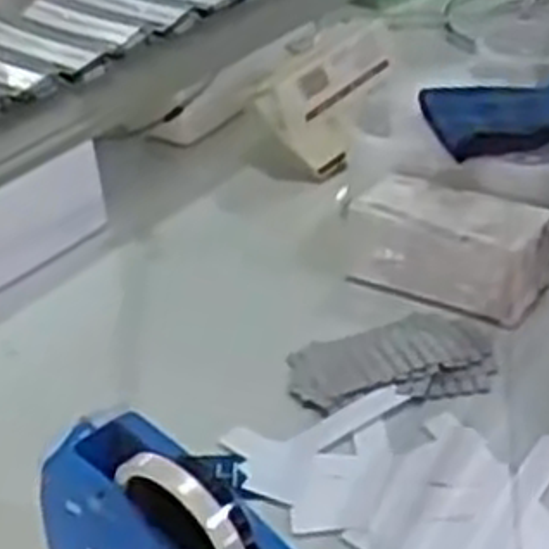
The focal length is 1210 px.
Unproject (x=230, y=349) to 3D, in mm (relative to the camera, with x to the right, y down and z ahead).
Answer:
(-35, 60, 965)

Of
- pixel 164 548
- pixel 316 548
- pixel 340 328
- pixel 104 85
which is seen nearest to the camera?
pixel 164 548

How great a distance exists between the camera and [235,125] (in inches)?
46.20

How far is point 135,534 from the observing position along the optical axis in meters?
0.614

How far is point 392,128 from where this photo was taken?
101.3 cm

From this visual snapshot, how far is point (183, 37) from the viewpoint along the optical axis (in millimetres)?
1079

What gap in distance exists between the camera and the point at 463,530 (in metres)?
0.712

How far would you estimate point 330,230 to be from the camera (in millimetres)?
1007

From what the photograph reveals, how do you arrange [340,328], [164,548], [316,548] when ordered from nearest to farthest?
[164,548]
[316,548]
[340,328]

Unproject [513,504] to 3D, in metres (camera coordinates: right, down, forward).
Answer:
(0.146, 0.140, 0.725)

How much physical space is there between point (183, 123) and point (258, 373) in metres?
0.303

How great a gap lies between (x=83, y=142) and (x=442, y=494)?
0.413m

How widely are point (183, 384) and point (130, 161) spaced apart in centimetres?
28.0

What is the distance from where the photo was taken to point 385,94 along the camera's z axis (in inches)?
42.09

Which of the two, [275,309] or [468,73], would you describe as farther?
[468,73]

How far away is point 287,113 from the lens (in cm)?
106.2

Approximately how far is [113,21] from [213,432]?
1.248 ft

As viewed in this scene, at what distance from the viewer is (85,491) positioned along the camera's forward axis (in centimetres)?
63.1

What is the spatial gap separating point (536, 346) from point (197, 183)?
449 millimetres

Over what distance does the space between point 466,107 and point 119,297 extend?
307mm

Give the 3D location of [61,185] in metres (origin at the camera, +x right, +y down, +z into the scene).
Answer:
(-0.166, -0.068, 0.976)

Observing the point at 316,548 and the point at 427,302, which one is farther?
the point at 427,302

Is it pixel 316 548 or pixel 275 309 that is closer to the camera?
pixel 316 548
